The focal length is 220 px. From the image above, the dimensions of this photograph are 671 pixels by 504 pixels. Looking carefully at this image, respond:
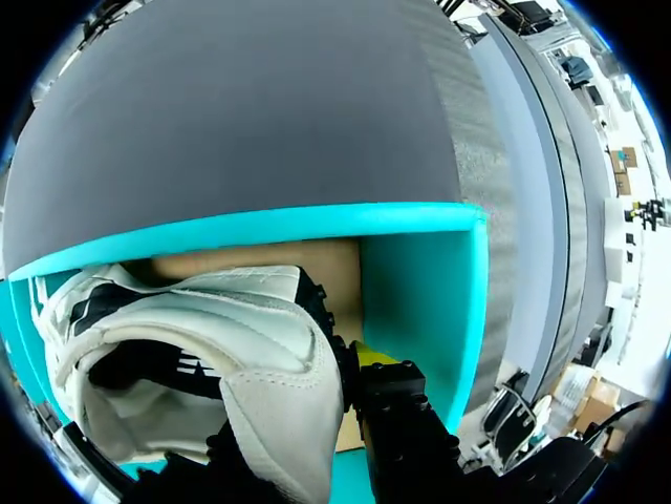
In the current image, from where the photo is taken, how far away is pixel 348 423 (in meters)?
0.212

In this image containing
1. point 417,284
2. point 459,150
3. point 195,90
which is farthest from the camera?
point 459,150

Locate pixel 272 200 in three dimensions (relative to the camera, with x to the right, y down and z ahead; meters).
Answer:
(-0.054, -0.050, 0.183)

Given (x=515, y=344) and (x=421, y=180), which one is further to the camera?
(x=515, y=344)

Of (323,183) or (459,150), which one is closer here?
(323,183)

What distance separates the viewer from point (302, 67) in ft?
0.564

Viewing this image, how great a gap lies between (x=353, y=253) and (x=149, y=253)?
0.163m

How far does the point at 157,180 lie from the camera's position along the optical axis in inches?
6.25

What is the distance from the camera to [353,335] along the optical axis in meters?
0.202

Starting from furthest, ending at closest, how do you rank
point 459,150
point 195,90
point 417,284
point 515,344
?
point 515,344 > point 459,150 > point 195,90 > point 417,284

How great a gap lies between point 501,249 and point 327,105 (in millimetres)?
280

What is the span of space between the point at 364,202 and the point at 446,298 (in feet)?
0.448

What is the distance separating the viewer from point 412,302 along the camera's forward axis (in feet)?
0.357

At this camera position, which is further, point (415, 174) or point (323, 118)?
point (415, 174)

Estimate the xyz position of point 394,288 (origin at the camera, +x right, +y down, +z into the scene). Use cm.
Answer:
(3.7, 1.9, 13.0)

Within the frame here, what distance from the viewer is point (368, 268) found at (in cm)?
17.8

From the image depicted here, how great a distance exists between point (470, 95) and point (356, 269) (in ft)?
1.010

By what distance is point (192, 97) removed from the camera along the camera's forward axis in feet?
0.506

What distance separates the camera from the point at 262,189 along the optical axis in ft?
0.591

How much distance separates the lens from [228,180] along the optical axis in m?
0.174

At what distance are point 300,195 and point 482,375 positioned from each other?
0.371 metres

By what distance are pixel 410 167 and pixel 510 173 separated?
19.4 cm

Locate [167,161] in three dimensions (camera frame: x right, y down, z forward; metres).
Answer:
(-0.166, -0.096, 0.159)
